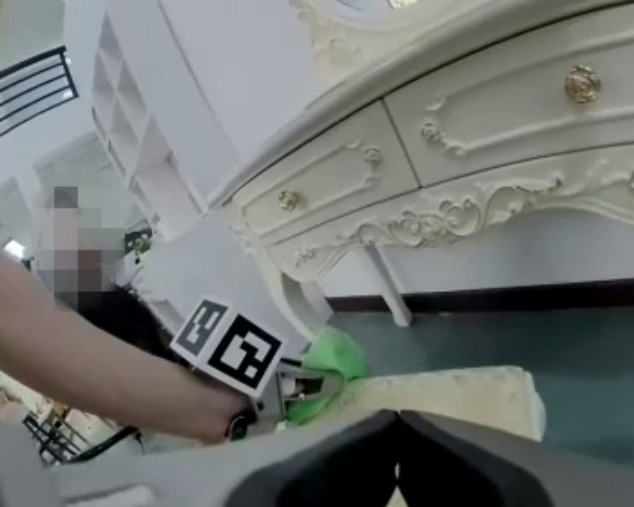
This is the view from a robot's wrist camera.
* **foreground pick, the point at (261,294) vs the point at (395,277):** the point at (395,277)
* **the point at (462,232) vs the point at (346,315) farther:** the point at (346,315)
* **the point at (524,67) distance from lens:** 17.6 cm
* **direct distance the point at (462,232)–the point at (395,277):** 78.2 cm
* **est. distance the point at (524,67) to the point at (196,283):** 119.7 cm
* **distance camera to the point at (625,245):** 41.8 cm
